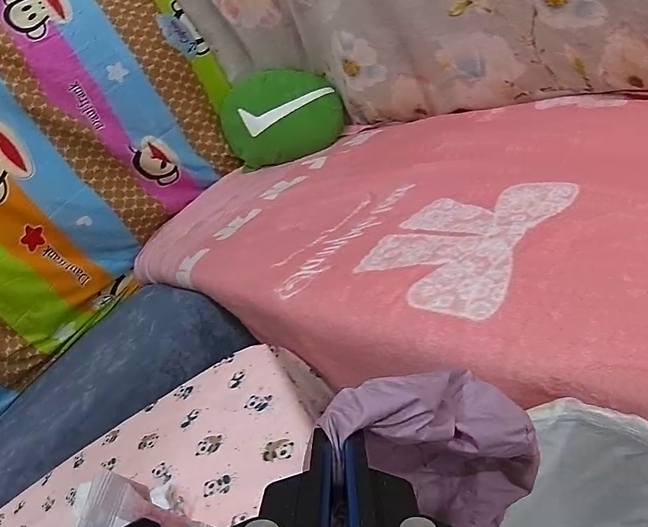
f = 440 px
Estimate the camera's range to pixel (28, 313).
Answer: Maybe 0.925 meters.
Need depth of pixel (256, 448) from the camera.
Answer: Somewhere near 0.433 meters.
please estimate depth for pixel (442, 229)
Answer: Somewhere near 0.553 meters.
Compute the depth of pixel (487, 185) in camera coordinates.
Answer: Roughly 0.605 meters from the viewpoint.
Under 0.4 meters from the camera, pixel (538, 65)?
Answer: nope
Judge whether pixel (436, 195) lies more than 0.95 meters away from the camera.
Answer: nope
